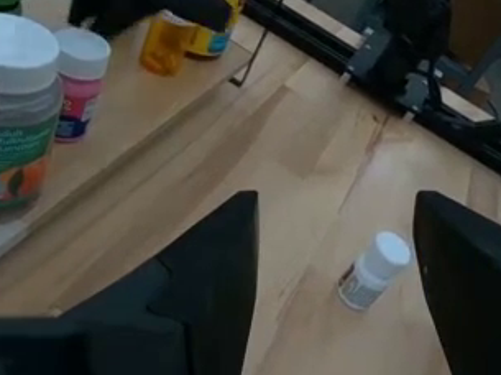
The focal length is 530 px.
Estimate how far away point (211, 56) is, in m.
0.583
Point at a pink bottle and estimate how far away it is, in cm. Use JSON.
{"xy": [84, 46], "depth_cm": 36.8}
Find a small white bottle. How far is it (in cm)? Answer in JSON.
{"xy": [365, 280], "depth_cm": 44.5}
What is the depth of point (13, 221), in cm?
33.2
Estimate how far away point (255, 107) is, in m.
0.635
